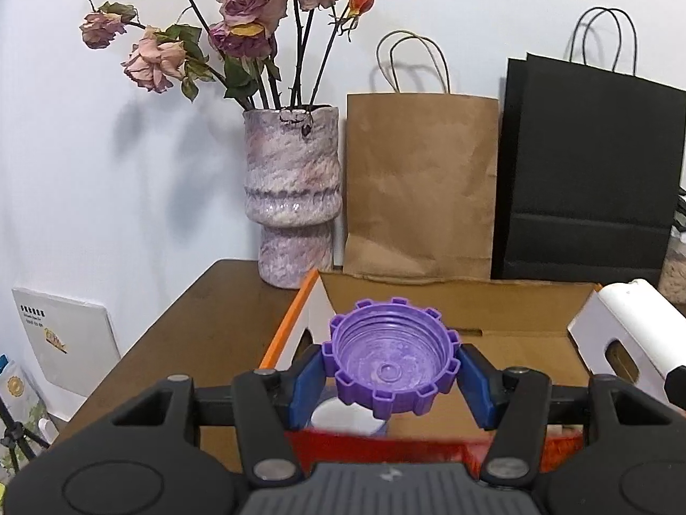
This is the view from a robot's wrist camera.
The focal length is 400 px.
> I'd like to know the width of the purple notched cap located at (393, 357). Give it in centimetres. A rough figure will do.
5 cm.
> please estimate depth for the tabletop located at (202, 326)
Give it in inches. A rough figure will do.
17 in.
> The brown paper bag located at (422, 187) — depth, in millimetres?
515 mm.
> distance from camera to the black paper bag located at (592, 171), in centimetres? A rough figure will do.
45 cm.
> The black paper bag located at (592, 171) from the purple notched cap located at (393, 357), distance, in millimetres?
416 mm.
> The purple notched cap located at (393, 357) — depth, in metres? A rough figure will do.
0.15 m.
